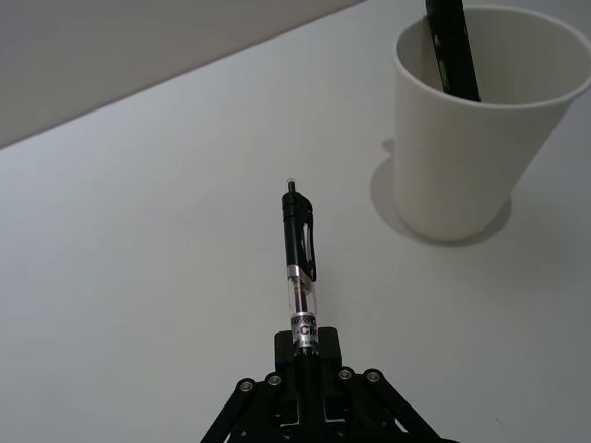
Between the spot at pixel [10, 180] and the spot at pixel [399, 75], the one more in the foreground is the spot at pixel [399, 75].
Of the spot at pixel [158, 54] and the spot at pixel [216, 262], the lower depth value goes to the spot at pixel [216, 262].
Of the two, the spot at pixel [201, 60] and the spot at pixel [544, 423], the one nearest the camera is the spot at pixel [544, 423].
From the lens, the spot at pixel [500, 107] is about 15.3cm away.
